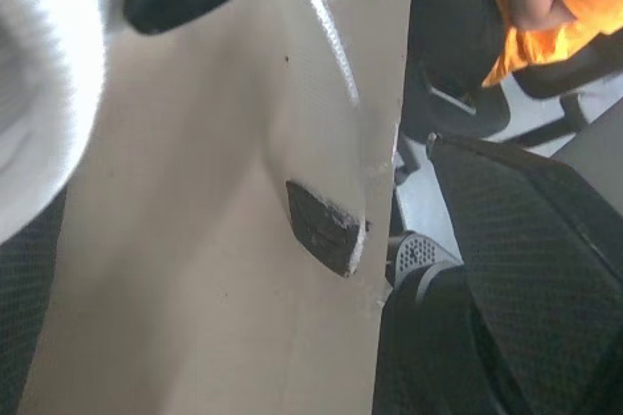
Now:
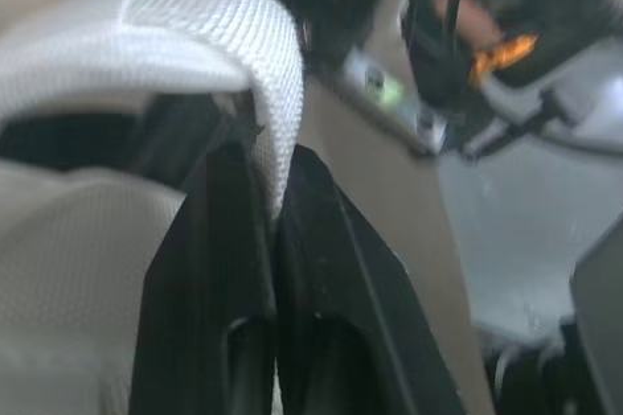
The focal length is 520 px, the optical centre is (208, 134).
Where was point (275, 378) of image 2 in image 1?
out of view
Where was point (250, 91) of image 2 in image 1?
moved
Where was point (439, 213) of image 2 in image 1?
[393, 23]
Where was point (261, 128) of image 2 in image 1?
moved
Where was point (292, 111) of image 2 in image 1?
moved
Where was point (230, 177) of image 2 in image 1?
on the gripper
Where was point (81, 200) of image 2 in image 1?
out of view
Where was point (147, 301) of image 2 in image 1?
on the gripper
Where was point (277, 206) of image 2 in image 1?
moved
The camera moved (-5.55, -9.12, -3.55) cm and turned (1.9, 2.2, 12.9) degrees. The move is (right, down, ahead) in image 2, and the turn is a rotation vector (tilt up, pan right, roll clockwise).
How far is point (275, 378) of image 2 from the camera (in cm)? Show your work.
Match in image 1: out of view, so can't triangulate
Depth by eye ≈ 6.4 cm
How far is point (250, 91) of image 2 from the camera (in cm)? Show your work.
Match in image 1: it moved, so can't triangulate
Depth by eye ≈ 7.1 cm
